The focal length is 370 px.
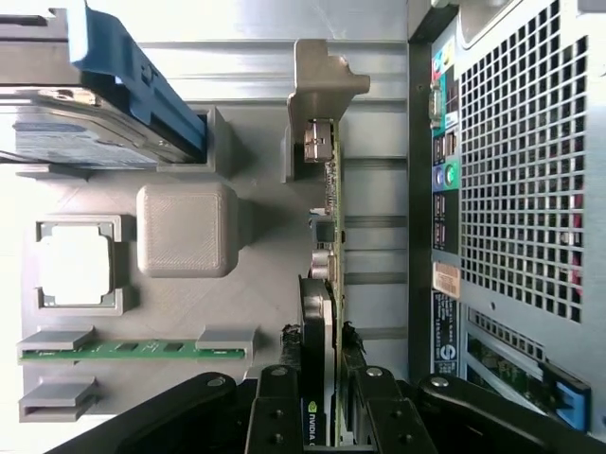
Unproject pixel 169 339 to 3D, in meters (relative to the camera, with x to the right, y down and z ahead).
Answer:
(-0.091, 0.073, 0.252)

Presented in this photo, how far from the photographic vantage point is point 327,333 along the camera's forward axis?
134 millimetres

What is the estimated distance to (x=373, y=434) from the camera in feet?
0.251

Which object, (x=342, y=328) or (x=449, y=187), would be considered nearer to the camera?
(x=342, y=328)

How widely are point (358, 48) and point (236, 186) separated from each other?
127 mm

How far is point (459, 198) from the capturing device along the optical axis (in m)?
0.205

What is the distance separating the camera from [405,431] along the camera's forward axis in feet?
0.250

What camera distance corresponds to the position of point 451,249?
8.49 inches

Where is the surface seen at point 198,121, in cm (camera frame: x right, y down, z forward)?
(-5.6, -5.9, 20.1)

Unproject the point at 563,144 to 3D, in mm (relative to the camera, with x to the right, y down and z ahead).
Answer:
(90, -30, 126)

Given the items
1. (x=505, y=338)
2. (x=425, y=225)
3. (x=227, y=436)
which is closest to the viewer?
(x=227, y=436)

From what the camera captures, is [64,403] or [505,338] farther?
[64,403]

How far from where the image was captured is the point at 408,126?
0.241 meters

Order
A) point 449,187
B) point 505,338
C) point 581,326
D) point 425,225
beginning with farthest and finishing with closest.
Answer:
point 425,225 → point 449,187 → point 505,338 → point 581,326

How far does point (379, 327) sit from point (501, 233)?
122 mm

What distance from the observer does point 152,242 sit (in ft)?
0.368

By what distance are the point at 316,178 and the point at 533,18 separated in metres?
0.144

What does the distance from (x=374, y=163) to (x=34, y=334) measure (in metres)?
0.251

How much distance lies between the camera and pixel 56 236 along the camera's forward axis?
232 mm

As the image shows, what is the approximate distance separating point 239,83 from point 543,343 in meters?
0.227

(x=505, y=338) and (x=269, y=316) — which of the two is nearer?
(x=505, y=338)

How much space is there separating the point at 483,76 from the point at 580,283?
0.365 feet

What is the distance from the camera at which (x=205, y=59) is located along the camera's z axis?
9.94 inches
